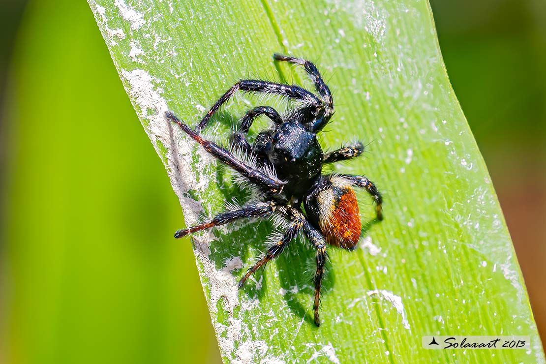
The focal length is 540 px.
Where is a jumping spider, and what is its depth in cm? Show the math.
Pixel: (291, 172)
Opposite edges: (252, 80), (320, 322)
Apparent size = √((320 − 252)² + (322 − 80)²) = 251 px
Physical size ≈ 1.7 cm
Depth = focal length × physical size / apparent size = 540 × 1.7 / 251 = 3.7 cm
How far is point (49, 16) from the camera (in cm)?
4.0
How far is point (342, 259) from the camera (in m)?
0.04
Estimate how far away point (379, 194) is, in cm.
3.7
